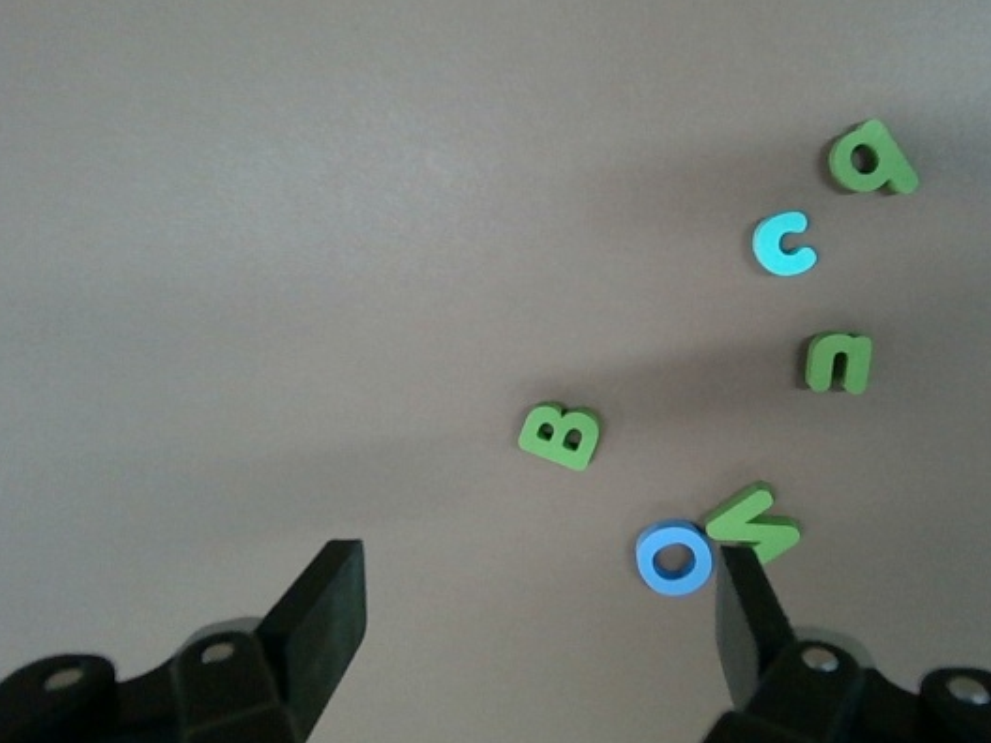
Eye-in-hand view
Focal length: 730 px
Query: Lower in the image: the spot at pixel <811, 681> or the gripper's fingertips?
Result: The spot at pixel <811, 681> is lower in the image.
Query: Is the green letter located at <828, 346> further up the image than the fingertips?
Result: Yes.
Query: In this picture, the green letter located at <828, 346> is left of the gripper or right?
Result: Pretty sure it's right.
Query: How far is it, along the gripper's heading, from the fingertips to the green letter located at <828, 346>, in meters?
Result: 0.133 m in the pointing direction.
